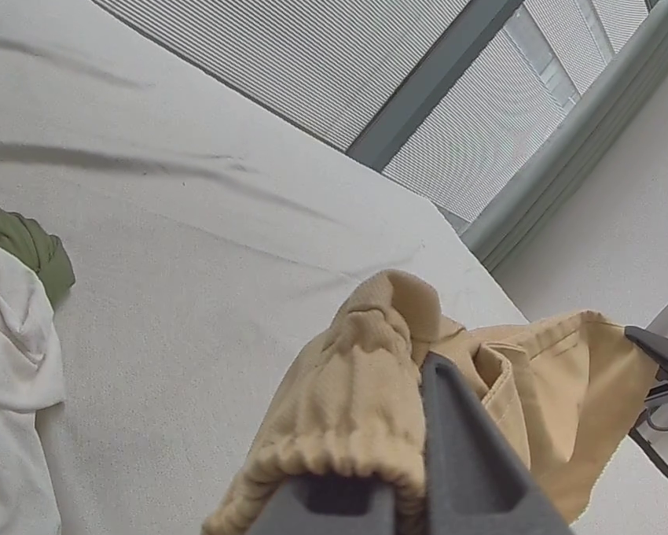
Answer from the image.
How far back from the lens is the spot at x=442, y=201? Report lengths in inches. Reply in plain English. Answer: The camera is separated from the spot at x=442, y=201 by 69.8 in.
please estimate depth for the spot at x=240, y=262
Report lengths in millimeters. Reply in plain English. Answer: The spot at x=240, y=262 lies at roughly 546 mm from the camera.
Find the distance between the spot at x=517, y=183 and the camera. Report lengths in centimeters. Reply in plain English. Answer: Along the camera's viewing axis, the spot at x=517, y=183 is 176.2 cm out.
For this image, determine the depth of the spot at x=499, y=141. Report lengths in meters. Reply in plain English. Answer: In this image, the depth of the spot at x=499, y=141 is roughly 1.638 m.
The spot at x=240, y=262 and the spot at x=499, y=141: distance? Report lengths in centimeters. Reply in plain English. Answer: The spot at x=240, y=262 and the spot at x=499, y=141 sit about 148.5 cm from each other.
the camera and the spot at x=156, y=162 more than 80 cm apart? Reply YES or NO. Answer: NO
